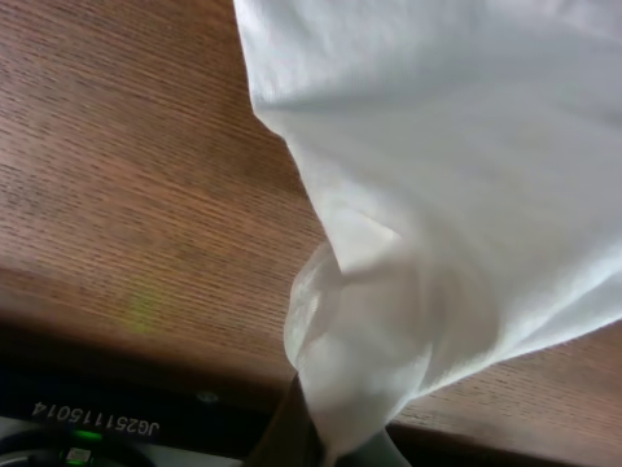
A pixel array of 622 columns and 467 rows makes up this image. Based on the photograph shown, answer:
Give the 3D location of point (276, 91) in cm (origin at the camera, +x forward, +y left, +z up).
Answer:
(12.8, 1.0, 4.3)

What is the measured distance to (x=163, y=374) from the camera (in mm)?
184

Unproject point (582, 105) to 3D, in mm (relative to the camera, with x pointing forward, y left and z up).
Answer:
(137, -92, 43)

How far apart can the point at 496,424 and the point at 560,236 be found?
0.117 m

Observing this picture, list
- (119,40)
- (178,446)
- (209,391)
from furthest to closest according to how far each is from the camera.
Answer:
(209,391), (178,446), (119,40)

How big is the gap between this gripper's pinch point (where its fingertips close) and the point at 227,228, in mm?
75

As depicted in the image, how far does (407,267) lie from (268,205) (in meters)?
0.054

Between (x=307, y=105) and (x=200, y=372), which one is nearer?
(x=307, y=105)

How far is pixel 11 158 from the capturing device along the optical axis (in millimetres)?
136

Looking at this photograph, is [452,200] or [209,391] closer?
[452,200]

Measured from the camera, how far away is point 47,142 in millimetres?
134

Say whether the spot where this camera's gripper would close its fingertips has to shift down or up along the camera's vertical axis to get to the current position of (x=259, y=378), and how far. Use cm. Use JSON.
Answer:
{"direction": "down", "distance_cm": 3.0}

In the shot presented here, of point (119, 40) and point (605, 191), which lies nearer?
point (119, 40)

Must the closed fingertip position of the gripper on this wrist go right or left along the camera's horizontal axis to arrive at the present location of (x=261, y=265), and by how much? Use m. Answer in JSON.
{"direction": "left", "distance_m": 0.022}

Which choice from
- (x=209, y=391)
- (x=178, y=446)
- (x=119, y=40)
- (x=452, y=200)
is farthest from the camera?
(x=209, y=391)

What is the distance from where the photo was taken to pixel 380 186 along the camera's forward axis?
0.142 metres

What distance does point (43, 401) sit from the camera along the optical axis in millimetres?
158

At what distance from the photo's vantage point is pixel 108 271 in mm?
158

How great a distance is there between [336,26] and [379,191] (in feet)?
0.172

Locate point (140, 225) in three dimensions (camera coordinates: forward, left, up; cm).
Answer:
(14.9, 5.9, 0.3)

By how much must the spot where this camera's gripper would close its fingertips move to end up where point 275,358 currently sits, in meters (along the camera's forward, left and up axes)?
(0.088, 0.019, -0.020)

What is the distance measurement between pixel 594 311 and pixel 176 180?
0.563 ft

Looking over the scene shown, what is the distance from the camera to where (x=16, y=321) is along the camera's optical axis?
16.7 centimetres

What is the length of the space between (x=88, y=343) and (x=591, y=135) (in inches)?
8.12

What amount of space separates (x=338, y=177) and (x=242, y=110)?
0.121 feet

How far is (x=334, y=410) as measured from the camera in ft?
0.237

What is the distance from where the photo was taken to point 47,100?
12.8cm
